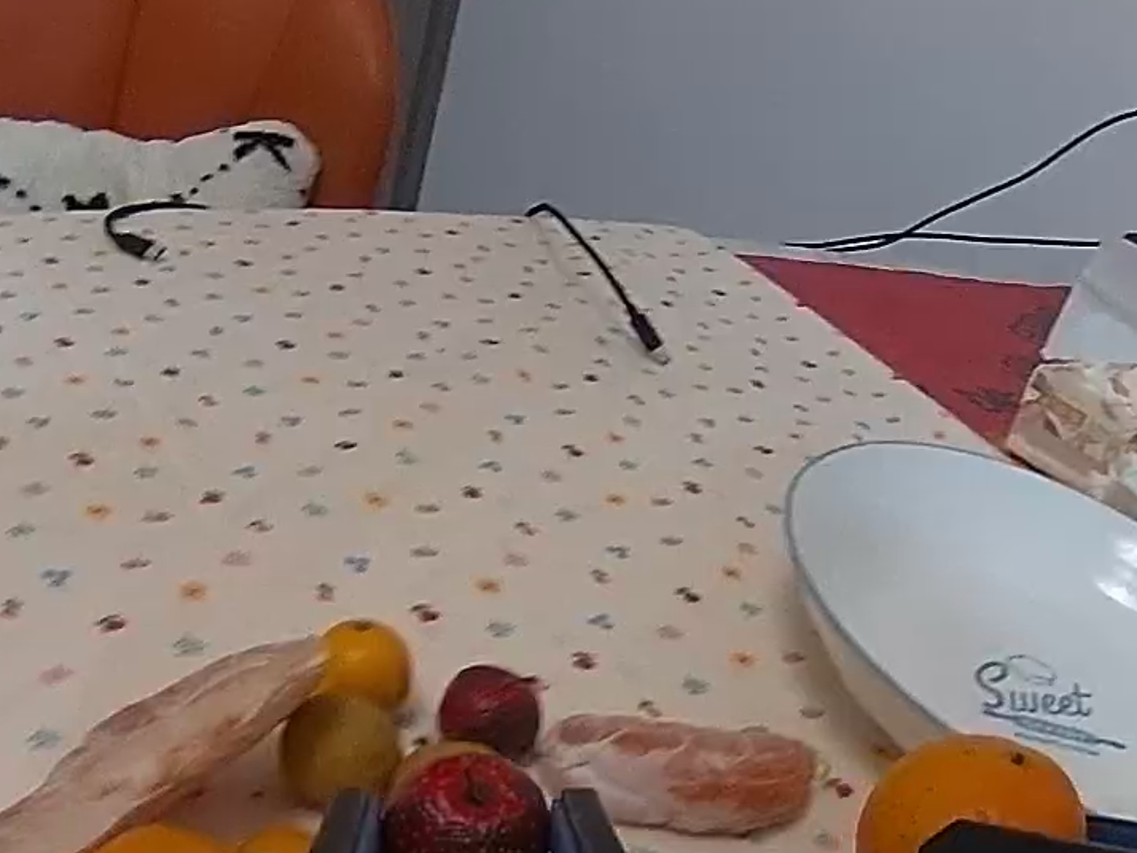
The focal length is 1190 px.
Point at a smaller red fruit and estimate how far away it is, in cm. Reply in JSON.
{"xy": [491, 708], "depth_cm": 27.8}
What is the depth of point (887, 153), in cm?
113.8
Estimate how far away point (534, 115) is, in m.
1.667
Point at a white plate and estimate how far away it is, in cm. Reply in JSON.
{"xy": [1045, 619], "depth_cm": 38.9}
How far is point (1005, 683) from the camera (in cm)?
35.4
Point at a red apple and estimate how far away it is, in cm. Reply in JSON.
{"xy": [467, 836], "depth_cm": 14.0}
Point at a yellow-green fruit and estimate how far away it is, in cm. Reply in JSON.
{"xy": [339, 743], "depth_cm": 25.2}
